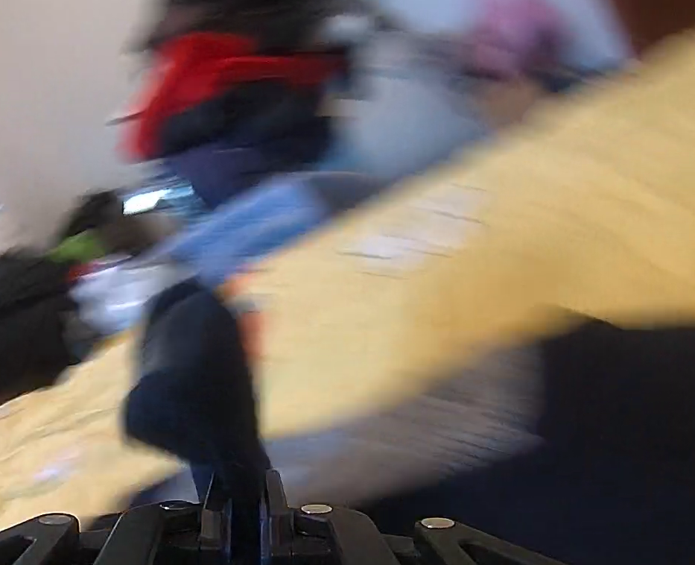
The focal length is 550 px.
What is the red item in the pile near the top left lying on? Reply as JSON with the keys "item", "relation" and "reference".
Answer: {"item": "red item", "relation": "on", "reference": "dark fabric"}
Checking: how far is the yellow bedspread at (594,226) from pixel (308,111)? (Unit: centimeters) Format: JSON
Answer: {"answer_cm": 136.6}
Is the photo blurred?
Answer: Yes, much of the photo is blurred.
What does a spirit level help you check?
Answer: Whether a surface is level
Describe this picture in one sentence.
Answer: A blurry view past black gripper jaws shows a dark piece of fabric by the jaws, a yellow cover spread across the scene, and piles of colorful cloth items behind it.
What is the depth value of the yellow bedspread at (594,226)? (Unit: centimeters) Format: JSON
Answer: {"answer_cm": 30.4}
